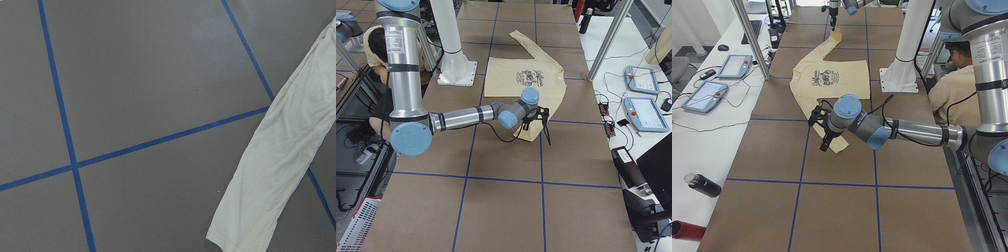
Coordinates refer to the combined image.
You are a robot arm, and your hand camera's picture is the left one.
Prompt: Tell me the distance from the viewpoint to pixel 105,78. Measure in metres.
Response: The depth is 0.482 metres.

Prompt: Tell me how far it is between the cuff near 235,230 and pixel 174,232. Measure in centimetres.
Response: Just about 10.3 centimetres.

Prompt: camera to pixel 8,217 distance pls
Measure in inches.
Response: About 15.3 inches from the camera.

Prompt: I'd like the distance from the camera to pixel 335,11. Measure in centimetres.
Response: I'd estimate 58.7 centimetres.

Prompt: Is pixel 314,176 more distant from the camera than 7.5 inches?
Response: yes

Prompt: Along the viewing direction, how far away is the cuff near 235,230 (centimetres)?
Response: Somewhere near 40.4 centimetres.

